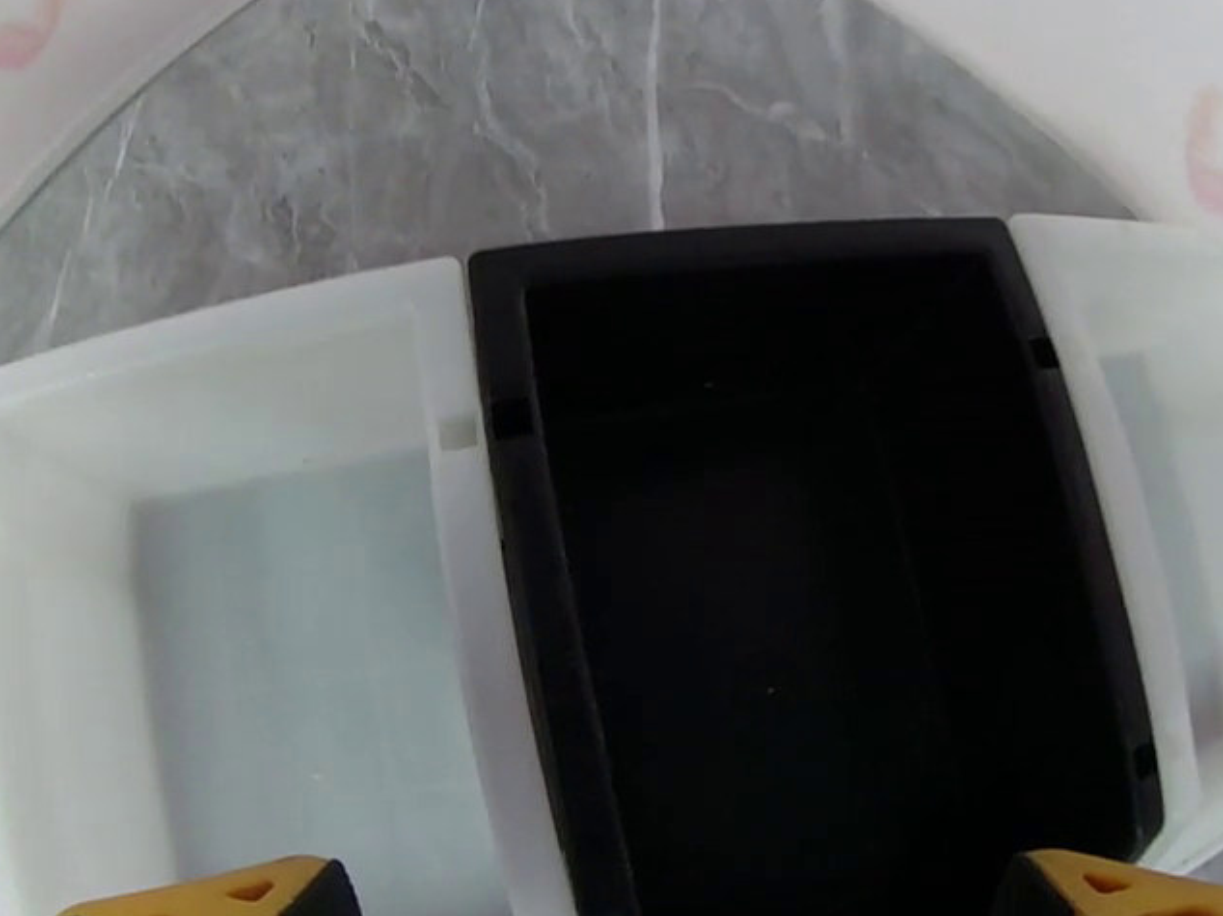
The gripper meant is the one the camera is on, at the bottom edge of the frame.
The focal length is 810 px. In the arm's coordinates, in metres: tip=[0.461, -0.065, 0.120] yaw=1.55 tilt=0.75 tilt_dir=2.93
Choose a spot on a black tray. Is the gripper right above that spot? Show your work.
Black tray: at (743, 242)
Spot straight below the gripper: (609, 806)
Error right in the picture ≈ 0.017 m
Error up in the picture ≈ 0.113 m
Picture right, in the arm's axes = (cos(yaw), sin(yaw)) = (cos(1.55), sin(1.55)) = (0.021, 1.000)
Picture up, in the arm's axes = (-sin(yaw), cos(yaw)) = (-1.000, 0.021)
Move = error right × picture right + error up × picture up = 0.017 × (0.021, 1.000) + 0.113 × (-1.000, 0.021) = (-0.113, 0.019) m
Target = tip + move = (0.461, -0.065) + (-0.113, 0.019) = (0.348, -0.046) m
Distance to move = √((-0.113)² + 0.019²) = 0.115 m
Lined up (within 0.02 m)? 0.115 ≥ 0.02, so no
